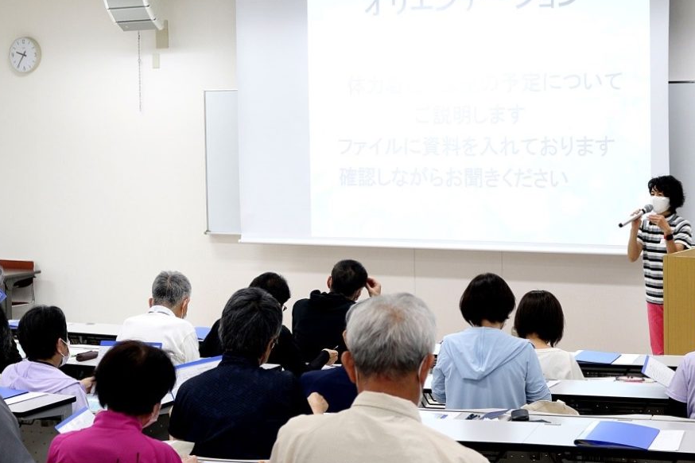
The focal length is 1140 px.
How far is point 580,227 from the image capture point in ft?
26.5

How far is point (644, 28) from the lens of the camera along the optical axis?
7752 millimetres

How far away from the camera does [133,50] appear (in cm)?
949

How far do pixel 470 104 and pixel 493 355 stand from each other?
4.18 meters

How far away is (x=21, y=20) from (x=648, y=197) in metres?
5.54

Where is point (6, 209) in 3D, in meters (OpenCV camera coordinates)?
(-3.05, -0.20, 10.13)

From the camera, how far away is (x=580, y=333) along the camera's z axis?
27.3ft

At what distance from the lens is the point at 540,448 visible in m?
3.74

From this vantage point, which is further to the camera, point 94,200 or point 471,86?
point 94,200

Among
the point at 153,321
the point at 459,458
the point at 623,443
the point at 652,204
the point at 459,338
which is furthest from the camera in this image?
the point at 652,204

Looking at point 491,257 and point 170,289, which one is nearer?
point 170,289

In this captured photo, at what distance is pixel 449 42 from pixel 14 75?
13.2 feet

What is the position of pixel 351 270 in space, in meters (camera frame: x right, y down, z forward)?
(0.02, 0.20, 5.91)

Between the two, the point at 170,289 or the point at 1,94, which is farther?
the point at 1,94

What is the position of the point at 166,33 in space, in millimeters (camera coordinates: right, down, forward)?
(-1488, -1626, 9352)

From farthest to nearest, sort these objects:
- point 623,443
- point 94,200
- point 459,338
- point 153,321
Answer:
point 94,200 → point 153,321 → point 459,338 → point 623,443

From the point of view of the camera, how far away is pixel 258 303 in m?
3.79

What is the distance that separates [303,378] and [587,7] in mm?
4810

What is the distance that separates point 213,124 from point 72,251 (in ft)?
5.94

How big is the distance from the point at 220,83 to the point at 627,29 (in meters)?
3.26

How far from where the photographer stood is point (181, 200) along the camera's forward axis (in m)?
9.48

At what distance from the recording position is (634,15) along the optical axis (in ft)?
25.5

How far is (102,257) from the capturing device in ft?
32.2
